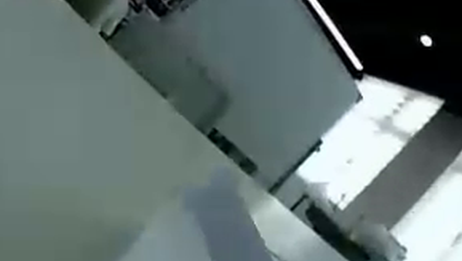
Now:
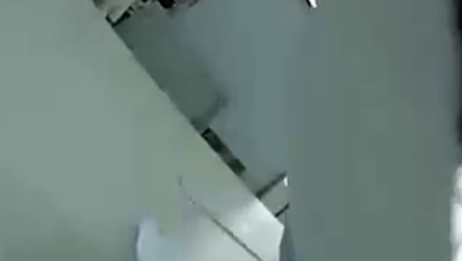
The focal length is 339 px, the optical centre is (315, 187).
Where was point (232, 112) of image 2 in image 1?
[235, 110]
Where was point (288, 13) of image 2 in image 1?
[281, 7]
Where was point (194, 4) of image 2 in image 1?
[186, 8]
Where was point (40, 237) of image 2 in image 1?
[46, 248]
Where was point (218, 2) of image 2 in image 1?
[210, 3]
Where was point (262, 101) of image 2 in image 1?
[265, 97]
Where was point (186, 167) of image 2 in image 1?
[192, 169]
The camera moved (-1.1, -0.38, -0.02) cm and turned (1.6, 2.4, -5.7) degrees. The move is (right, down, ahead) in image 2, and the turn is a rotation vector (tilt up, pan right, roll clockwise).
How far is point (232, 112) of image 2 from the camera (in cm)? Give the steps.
Same point in image 1: (235, 110)
Lens distortion: small
Without the rotation = (235, 110) rotated by (-1.6, -2.4, 5.7) degrees = (228, 111)
Disparity in x = 228 - 232 = -4 px, too small to triangulate
Depth by eye: about 134.4 cm
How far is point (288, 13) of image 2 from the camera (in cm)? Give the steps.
Same point in image 1: (281, 7)
Lens distortion: too large to triangulate
Depth by eye: about 120.1 cm
